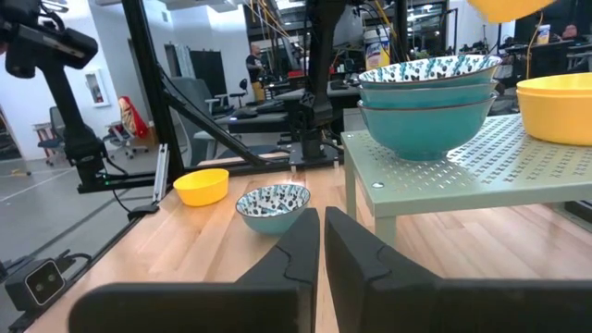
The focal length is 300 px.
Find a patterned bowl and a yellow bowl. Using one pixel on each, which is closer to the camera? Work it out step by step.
Patterned bowl: at (270, 207), depth ≈ 52.2 cm
Yellow bowl: at (196, 192), depth ≈ 61.2 cm
Comparison: 52.2 < 61.2
Closer: patterned bowl
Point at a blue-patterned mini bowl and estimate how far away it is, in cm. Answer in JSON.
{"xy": [400, 98], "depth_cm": 23.7}
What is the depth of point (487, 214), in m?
0.459
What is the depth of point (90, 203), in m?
3.060
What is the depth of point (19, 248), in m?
2.332
